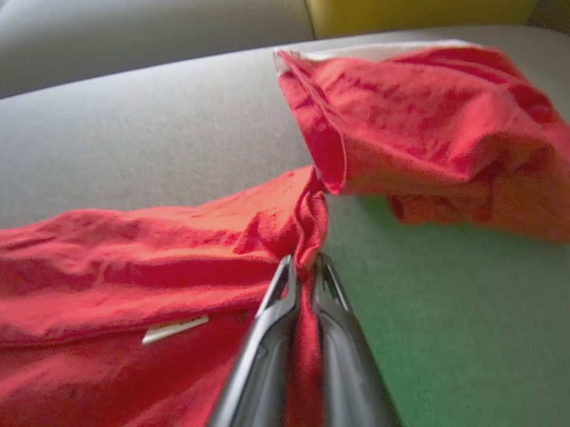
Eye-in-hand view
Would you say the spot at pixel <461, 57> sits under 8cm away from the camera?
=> No
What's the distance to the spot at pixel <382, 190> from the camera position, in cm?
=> 13.1cm
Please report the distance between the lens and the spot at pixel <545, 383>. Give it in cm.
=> 12.1cm
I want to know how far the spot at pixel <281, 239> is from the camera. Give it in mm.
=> 125mm
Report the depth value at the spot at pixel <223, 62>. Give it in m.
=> 0.294m
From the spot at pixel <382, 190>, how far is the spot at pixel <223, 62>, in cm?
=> 23.4cm
